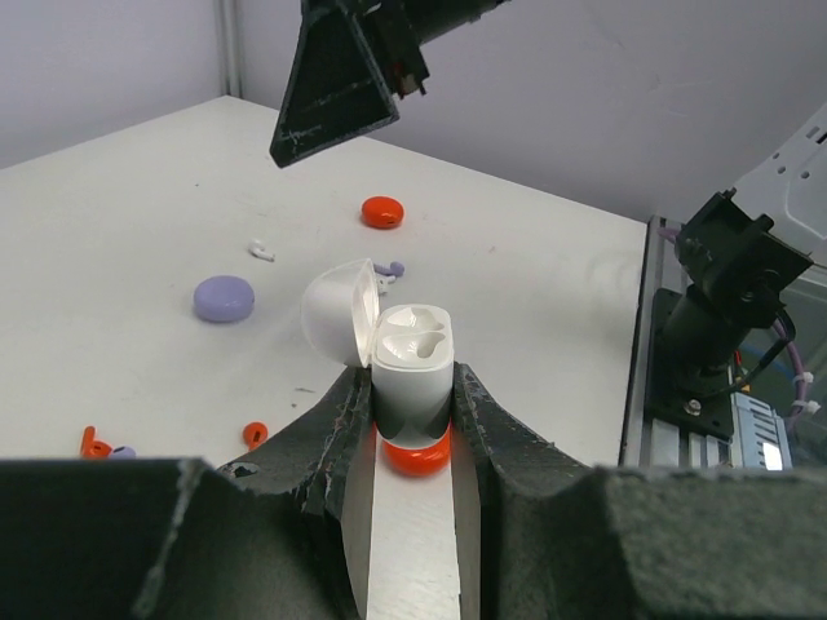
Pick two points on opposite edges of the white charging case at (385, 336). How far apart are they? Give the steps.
Actual size ≈ 4.8 cm
Edges: (332, 269), (449, 417)
Size in pixels = √((449 − 332)² + (417 − 269)²) = 189 px
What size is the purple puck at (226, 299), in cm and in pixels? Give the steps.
Actual size ≈ 4.8 cm
Edges: (194, 299), (253, 299)
Size in pixels = 253 − 194 = 59 px
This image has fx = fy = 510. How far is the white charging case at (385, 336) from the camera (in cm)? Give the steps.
Distance = focal length × actual size ÷ size in pixels = 510 × 4.8 ÷ 189 = 13.0 cm
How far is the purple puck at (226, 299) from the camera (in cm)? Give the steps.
Distance = focal length × actual size ÷ size in pixels = 510 × 4.8 ÷ 59 = 41.5 cm
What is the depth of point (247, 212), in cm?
56.6
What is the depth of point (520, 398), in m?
0.410
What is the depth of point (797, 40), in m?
0.566
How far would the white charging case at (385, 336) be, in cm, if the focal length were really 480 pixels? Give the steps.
Distance = focal length × actual size ÷ size in pixels = 480 × 4.8 ÷ 189 = 12.2 cm
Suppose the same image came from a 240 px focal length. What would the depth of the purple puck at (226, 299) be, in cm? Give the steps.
Distance = focal length × actual size ÷ size in pixels = 240 × 4.8 ÷ 59 = 19.5 cm
